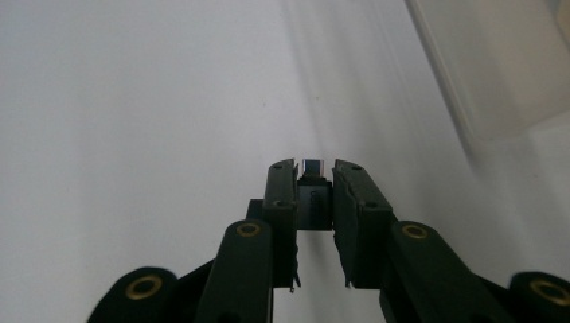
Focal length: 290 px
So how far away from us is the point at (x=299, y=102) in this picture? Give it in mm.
144
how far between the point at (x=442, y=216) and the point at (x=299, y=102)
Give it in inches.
3.3
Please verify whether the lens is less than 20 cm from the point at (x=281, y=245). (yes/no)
yes
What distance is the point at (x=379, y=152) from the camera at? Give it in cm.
13.7
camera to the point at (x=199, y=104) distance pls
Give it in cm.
14.6
